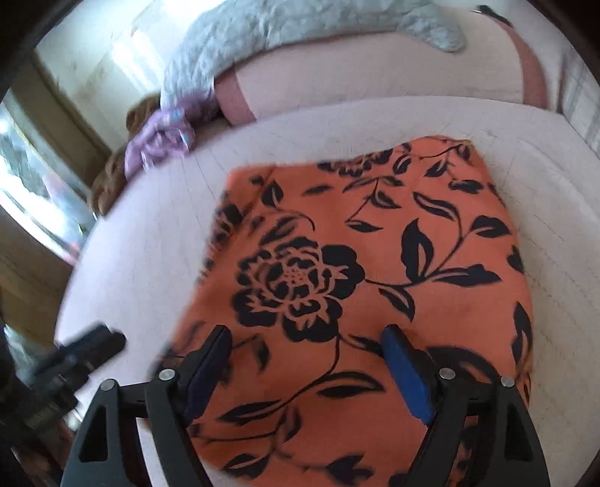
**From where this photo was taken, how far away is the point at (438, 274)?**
10.2 cm

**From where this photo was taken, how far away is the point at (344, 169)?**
16.5 cm

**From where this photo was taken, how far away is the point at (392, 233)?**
12.3 cm

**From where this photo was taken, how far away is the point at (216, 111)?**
46.2 cm

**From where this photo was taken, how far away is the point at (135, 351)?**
20.0 cm

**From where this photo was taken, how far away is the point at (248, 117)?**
41.9 cm

